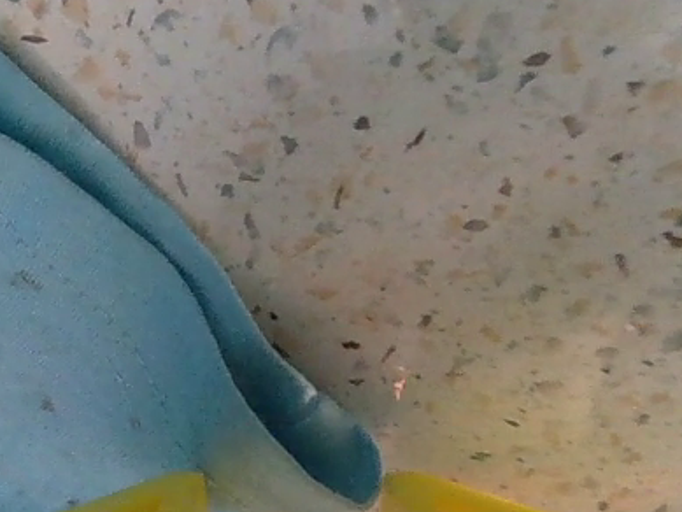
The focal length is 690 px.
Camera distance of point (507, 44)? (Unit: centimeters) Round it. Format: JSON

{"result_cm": 7}

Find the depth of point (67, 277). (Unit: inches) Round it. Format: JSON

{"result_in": 4}

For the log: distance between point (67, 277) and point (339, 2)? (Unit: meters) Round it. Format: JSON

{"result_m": 0.05}

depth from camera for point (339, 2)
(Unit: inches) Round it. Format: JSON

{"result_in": 3}

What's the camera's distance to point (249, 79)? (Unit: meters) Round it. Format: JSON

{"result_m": 0.08}

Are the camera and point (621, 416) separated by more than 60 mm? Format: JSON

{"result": true}

